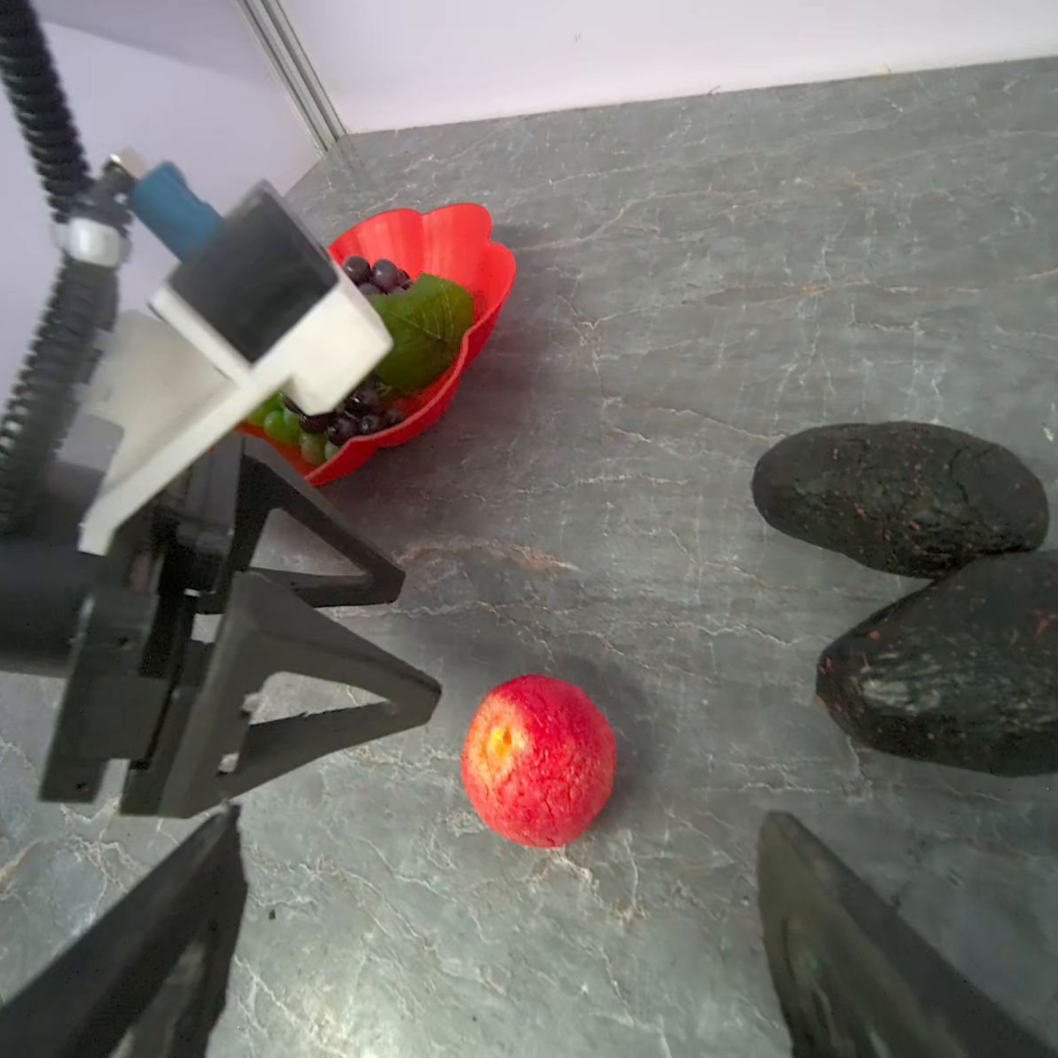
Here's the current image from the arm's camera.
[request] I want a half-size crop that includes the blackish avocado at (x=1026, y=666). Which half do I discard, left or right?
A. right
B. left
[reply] B.
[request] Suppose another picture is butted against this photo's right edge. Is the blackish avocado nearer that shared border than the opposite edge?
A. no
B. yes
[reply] B.
